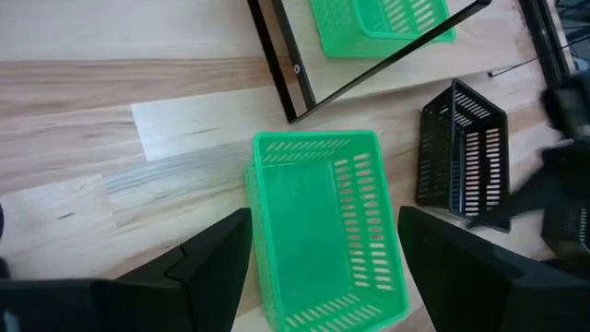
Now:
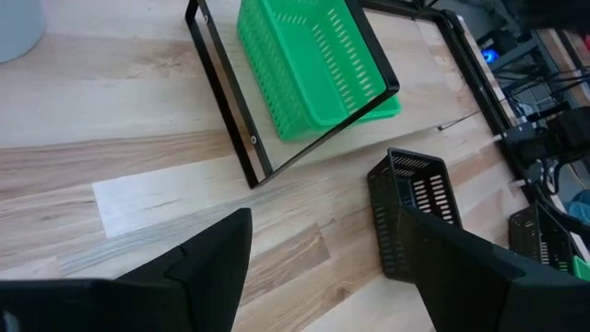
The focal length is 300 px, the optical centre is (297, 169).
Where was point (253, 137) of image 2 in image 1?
[297, 66]
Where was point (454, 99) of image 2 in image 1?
[511, 41]
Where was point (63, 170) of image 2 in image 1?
[102, 88]
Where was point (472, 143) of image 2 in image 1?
[522, 94]
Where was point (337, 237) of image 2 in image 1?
hidden
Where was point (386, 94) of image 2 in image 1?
[473, 3]
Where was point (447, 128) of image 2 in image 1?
[498, 75]
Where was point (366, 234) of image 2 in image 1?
[404, 179]
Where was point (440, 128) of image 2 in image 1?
[490, 75]
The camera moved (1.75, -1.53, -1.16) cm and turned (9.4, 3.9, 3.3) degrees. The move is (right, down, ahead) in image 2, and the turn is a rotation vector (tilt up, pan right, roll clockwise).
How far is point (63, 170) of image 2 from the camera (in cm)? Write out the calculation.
Same point in image 1: (102, 88)
Lens distortion: small
With the camera's turn undone = (102, 88) rotated by (-9.4, -3.9, -3.3) degrees = (75, 148)
Disparity in y = 148 - 170 = -22 px
Pixels from centre = 148 - 169 = -21 px
Depth = (focal length · move down - pixels from centre · move ahead) / disparity = (300 · (-1.53) - (-21) · (-1.16)) / (-22) = (-459 - 24.36) / (-22) = -483.36 / (-22) = 22.0 cm
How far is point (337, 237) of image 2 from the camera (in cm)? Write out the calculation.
Same point in image 1: hidden, so can't triangulate
Depth by eye ≈ 33.3 cm
